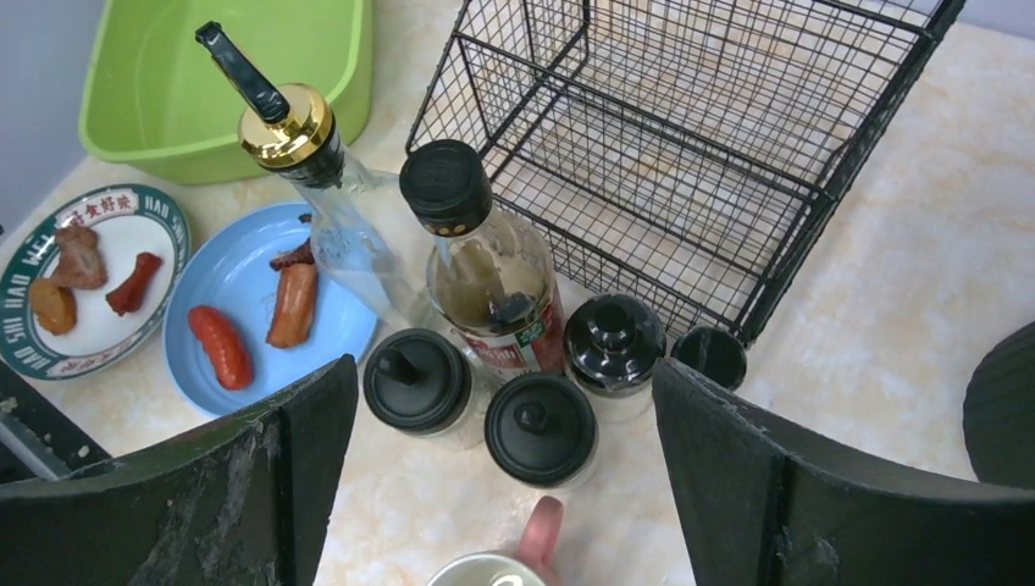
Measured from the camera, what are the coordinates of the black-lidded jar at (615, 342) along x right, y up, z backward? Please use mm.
(52, -24, -281)
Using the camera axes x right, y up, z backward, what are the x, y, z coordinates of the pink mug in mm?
(11, -134, -285)
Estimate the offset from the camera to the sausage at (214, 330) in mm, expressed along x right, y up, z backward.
(-254, -28, -438)
